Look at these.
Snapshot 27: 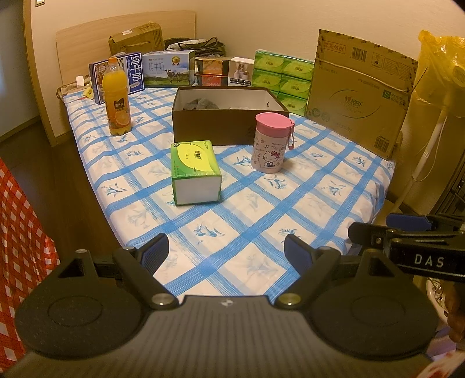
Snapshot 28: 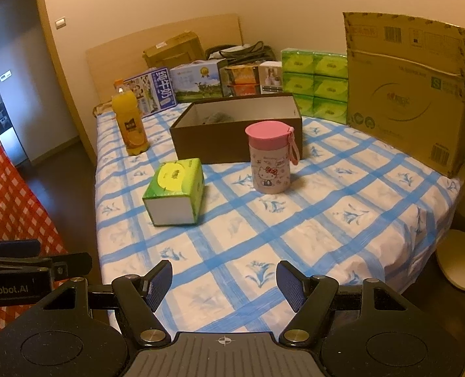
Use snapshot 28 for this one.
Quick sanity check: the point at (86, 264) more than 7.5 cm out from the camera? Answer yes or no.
Yes
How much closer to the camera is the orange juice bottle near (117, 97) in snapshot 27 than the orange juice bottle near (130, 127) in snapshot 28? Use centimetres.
15.1 cm
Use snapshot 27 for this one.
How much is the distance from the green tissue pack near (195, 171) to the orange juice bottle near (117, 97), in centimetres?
44.3 cm
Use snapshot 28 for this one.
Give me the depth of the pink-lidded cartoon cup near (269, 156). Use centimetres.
48.4 cm
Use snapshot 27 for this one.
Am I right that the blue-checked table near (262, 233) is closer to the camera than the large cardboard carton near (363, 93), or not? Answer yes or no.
Yes
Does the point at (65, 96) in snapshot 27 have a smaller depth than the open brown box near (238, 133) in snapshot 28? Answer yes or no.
No
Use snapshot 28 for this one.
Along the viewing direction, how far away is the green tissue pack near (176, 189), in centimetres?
45.3 cm
